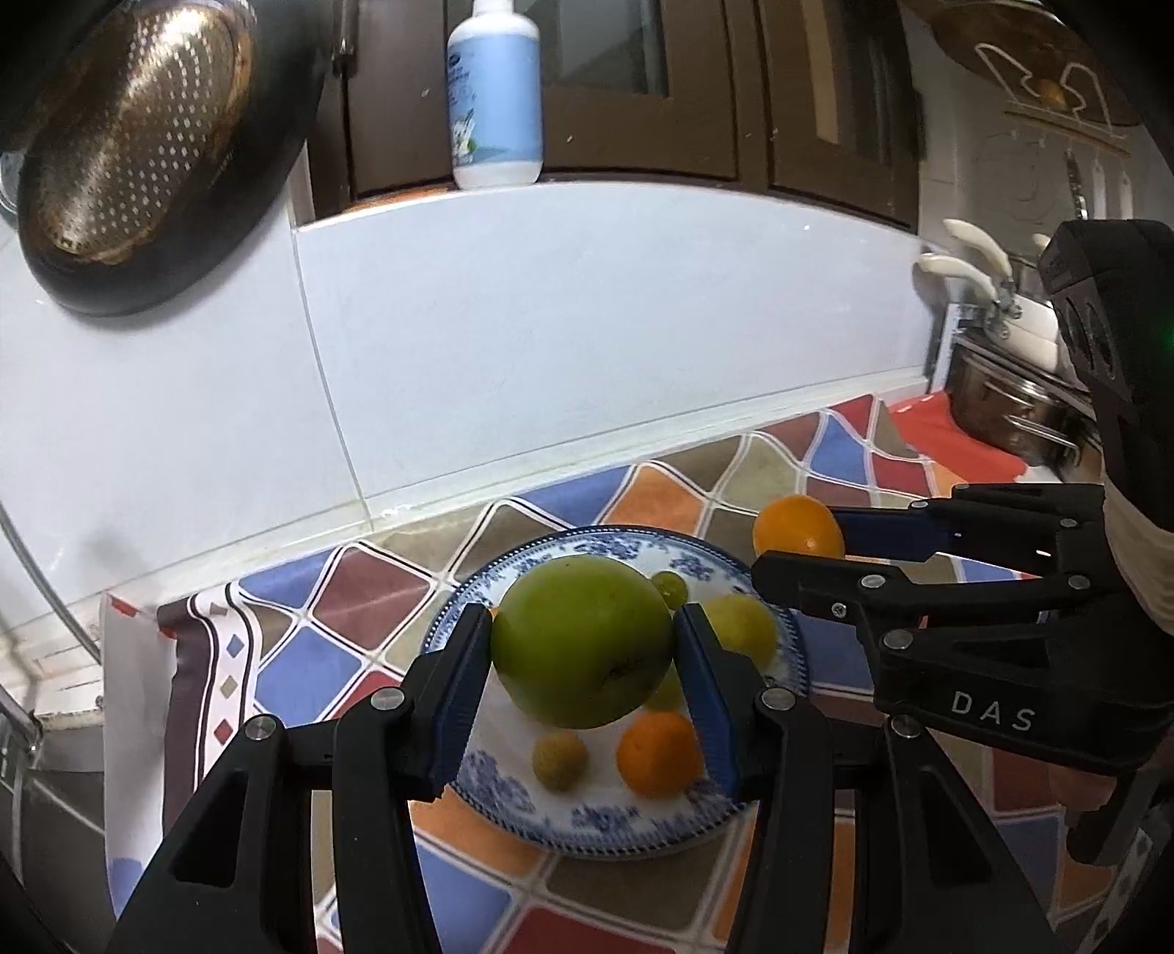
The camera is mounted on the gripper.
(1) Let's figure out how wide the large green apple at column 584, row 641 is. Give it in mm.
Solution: Close to 47 millimeters.
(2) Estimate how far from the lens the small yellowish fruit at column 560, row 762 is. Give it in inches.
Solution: It's roughly 7.1 inches from the lens.
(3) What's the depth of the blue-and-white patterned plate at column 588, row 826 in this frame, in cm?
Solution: About 16.1 centimeters from the camera.
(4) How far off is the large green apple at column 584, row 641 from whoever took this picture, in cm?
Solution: It's about 9.5 centimeters away.
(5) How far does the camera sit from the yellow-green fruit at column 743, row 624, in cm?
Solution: 21.0 centimeters from the camera.
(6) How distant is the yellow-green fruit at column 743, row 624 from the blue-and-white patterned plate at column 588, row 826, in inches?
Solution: The distance is about 4.8 inches.
